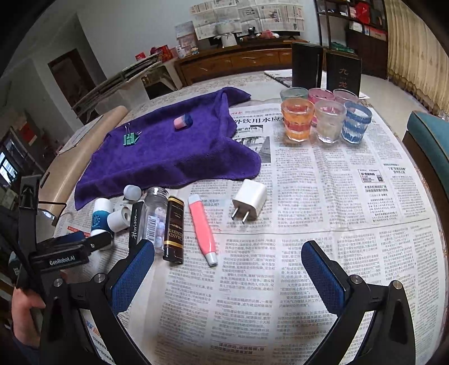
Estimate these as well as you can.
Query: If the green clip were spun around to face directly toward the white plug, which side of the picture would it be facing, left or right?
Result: right
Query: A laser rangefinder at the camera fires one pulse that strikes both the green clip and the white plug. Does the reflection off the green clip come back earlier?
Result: no
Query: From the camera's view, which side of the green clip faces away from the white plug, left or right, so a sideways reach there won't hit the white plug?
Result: left
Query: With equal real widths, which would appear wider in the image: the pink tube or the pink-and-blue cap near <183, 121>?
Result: the pink tube
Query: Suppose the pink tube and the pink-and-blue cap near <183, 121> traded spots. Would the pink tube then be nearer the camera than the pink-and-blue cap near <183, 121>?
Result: no
